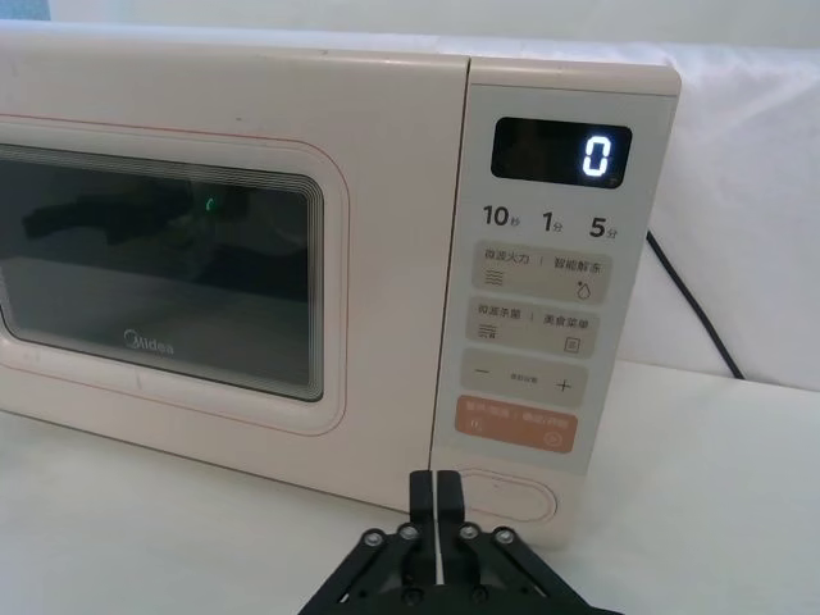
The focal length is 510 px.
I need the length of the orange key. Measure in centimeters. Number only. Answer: 5.8
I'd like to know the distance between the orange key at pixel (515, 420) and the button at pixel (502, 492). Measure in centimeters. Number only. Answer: 4.6
